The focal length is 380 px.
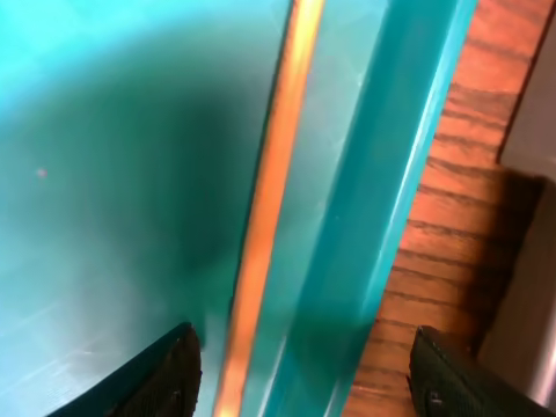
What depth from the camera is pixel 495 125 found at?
106mm

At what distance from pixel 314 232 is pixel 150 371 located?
0.05 meters

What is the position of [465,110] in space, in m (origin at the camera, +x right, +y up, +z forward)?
(0.054, 0.028, 0.104)

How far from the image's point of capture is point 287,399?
0.10 meters

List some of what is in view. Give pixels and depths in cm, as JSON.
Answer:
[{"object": "chopstick", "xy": [272, 209], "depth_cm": 9.7}]

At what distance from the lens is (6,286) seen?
9.6 cm

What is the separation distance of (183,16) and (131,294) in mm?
70

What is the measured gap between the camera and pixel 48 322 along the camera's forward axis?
100 millimetres

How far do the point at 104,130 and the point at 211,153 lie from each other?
0.98 inches

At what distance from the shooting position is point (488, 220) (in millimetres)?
111

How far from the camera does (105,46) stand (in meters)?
0.09

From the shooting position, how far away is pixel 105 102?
90 millimetres

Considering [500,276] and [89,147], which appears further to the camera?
[500,276]

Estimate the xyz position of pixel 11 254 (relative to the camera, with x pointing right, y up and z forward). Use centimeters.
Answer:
(-6.4, -1.1, 9.5)

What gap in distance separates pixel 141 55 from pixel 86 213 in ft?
0.13

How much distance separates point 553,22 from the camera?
0.10 meters

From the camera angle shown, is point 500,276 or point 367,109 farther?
point 500,276
